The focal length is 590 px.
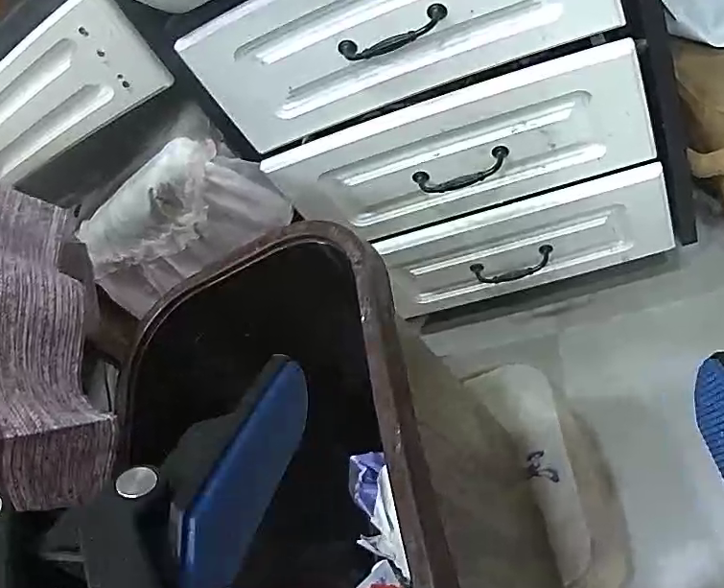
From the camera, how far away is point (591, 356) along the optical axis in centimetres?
78.7

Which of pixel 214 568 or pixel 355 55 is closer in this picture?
pixel 214 568

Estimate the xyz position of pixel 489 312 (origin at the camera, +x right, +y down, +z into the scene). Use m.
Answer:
(0.198, 0.030, 0.910)

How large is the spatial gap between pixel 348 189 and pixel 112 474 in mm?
447

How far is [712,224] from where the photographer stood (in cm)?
77.1

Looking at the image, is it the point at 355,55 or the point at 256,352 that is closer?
the point at 256,352

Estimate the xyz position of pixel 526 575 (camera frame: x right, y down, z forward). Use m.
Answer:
(0.109, 0.211, 0.390)

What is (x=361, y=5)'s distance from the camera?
1.665ft

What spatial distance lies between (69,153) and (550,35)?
2.228 feet

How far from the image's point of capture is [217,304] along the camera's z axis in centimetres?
42.3

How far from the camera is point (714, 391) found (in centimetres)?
9.9

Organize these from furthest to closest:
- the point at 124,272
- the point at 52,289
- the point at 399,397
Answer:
the point at 124,272, the point at 52,289, the point at 399,397

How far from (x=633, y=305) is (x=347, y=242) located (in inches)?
23.43

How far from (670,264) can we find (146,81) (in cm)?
74.6

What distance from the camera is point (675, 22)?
0.618 meters

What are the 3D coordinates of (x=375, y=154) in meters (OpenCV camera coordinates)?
(0.013, -0.153, 0.644)

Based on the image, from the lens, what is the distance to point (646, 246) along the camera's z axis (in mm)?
728

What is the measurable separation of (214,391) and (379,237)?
0.361 meters

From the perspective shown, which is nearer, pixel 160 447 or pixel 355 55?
pixel 160 447

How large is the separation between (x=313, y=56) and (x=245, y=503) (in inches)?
21.12

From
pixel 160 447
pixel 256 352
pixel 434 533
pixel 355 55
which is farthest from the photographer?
pixel 355 55

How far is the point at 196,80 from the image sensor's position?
1.953 feet

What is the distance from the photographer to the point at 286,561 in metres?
0.475
